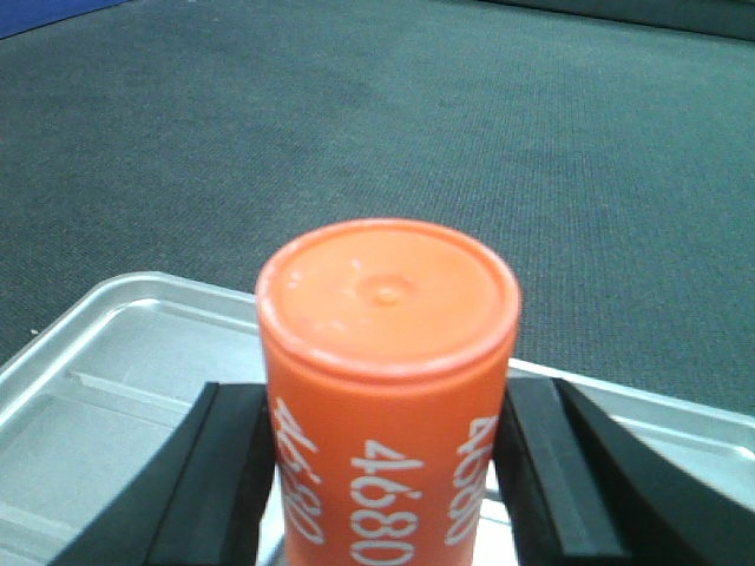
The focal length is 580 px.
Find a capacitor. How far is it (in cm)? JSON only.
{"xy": [385, 354], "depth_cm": 8.2}
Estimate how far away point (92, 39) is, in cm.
44.5
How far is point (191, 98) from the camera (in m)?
0.368
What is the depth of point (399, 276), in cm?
9.6
